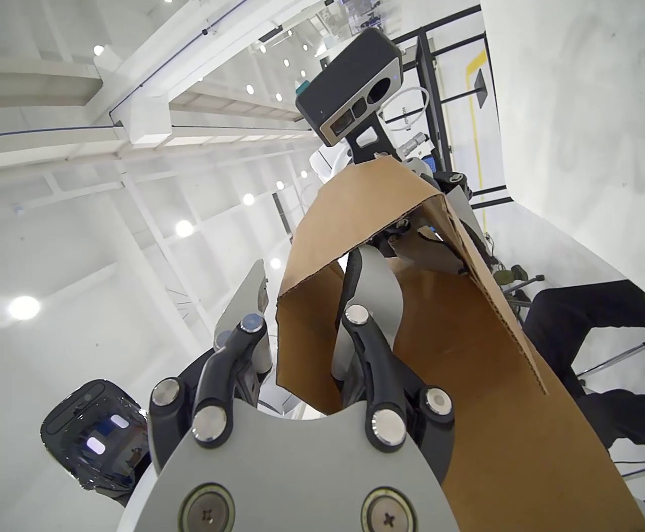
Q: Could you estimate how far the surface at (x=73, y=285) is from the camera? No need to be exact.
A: 266cm
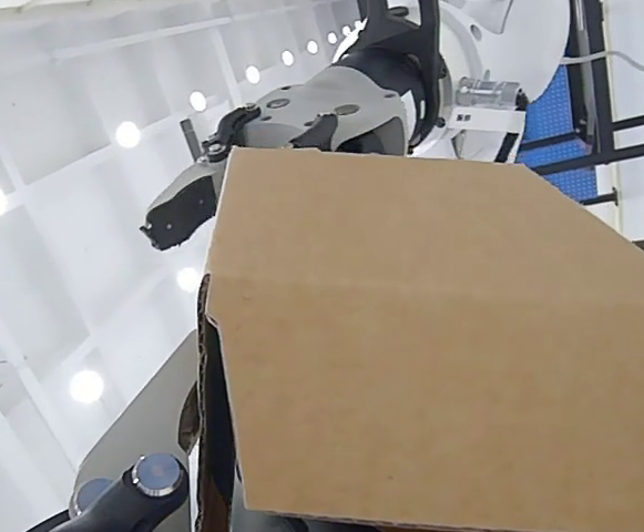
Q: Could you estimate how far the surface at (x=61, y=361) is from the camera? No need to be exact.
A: 371cm
